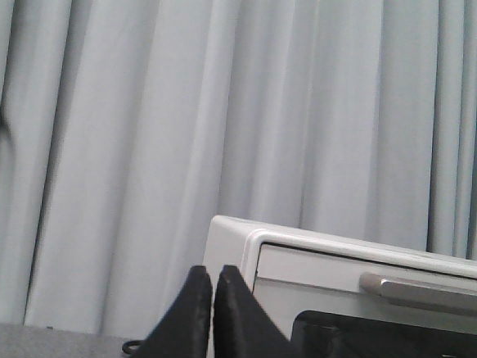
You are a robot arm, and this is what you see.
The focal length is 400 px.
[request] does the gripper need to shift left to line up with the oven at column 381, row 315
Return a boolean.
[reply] False
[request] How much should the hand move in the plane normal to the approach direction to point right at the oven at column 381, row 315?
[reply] Right 0.126 m; down 0.128 m.
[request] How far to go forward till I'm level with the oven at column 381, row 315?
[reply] 0.148 m.
